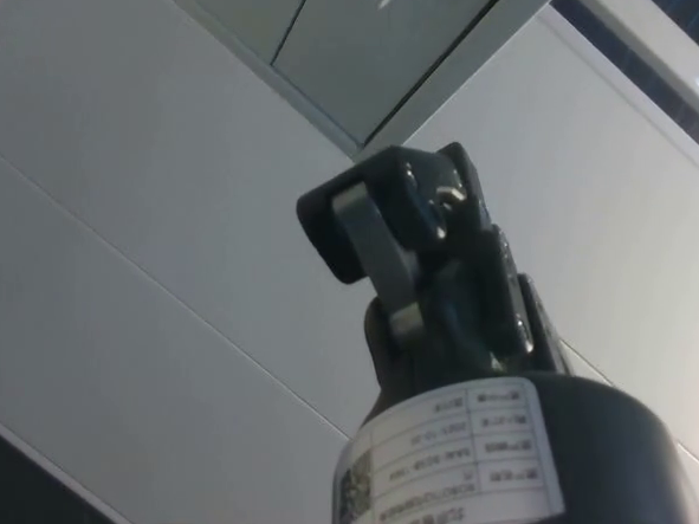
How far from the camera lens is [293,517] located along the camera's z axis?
1383 millimetres

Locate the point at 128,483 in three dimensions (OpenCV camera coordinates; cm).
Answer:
(-42.1, 42.1, 137.0)

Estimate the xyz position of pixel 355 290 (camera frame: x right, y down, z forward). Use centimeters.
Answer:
(1.1, 5.2, 132.1)

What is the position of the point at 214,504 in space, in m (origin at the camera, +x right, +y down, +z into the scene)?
(-0.259, 0.465, 1.377)

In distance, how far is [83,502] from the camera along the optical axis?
4.512 ft

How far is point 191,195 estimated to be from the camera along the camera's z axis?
1291 mm

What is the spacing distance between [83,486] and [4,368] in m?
0.27

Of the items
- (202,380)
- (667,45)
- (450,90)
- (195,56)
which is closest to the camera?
(450,90)

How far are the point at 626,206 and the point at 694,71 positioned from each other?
0.55 metres

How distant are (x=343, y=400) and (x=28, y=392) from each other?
0.58 metres

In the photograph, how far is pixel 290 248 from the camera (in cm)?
130.8

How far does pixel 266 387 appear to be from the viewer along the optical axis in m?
1.35

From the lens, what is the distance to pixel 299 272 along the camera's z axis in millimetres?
1315

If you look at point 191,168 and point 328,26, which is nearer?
point 328,26

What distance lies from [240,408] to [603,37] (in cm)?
117.9

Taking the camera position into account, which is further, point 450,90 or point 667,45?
point 667,45

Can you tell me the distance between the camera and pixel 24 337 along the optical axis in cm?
132.6

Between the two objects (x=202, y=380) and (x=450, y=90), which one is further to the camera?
(x=202, y=380)

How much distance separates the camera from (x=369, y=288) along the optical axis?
1.32 m

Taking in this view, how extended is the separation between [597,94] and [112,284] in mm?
922

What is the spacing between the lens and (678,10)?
228.0 cm

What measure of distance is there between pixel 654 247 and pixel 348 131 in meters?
1.00

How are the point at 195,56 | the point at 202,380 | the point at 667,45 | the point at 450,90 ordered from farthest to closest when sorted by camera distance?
the point at 667,45 > the point at 202,380 > the point at 195,56 > the point at 450,90
